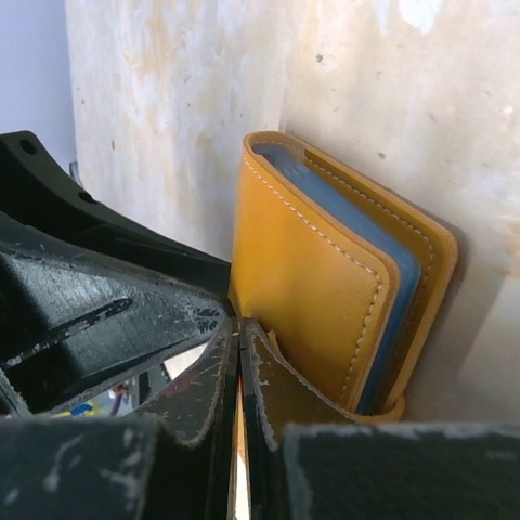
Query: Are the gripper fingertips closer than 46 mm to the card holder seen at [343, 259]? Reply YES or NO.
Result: NO
